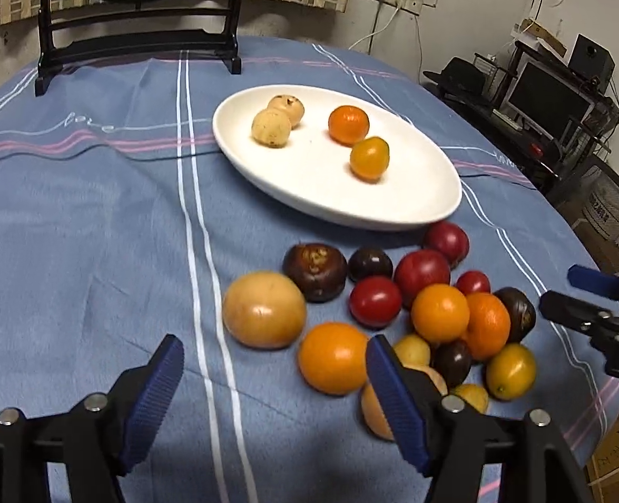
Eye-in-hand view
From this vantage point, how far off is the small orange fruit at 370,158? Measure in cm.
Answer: 29
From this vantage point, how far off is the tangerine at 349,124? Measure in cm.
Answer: 33
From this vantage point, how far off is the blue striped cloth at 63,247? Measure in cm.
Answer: 18
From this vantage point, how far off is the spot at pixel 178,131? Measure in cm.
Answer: 30
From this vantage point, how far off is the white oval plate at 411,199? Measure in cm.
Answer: 31
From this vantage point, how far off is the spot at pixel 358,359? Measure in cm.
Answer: 15
